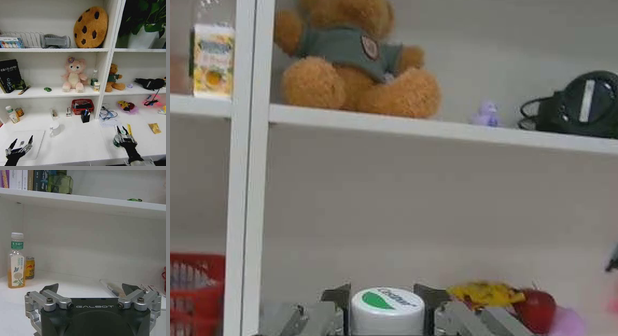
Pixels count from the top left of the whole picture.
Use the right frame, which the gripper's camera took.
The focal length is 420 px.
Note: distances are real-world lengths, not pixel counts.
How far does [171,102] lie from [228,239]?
6.04 inches

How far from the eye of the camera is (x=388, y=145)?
0.735 m

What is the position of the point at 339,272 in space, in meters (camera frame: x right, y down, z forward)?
(-0.096, 0.186, 0.727)

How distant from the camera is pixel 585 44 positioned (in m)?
0.842

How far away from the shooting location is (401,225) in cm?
75.5

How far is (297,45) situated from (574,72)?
539mm

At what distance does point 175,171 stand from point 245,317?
0.298 meters

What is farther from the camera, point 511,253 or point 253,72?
point 511,253

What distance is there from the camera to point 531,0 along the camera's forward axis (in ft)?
2.621

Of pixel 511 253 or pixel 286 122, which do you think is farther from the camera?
pixel 511 253

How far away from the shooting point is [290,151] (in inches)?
27.06

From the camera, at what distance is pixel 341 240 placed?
72.5 cm

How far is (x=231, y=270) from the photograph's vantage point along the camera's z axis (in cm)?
44.5

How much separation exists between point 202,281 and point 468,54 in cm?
59.2

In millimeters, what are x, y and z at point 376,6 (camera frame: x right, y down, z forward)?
(-26, -224, 603)

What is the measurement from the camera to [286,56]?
61.8 cm
